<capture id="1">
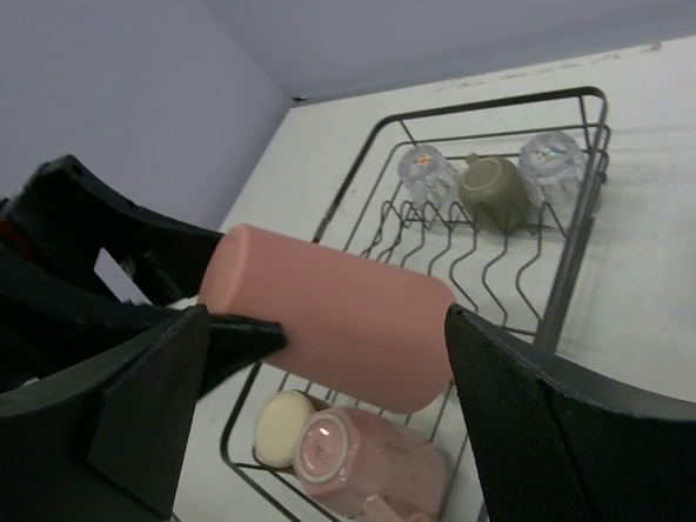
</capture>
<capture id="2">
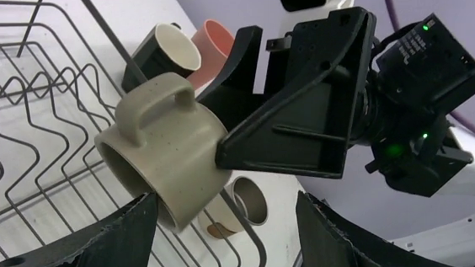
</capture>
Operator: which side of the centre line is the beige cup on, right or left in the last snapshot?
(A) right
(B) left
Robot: (B) left
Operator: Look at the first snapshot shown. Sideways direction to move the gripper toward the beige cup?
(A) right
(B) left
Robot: (A) right
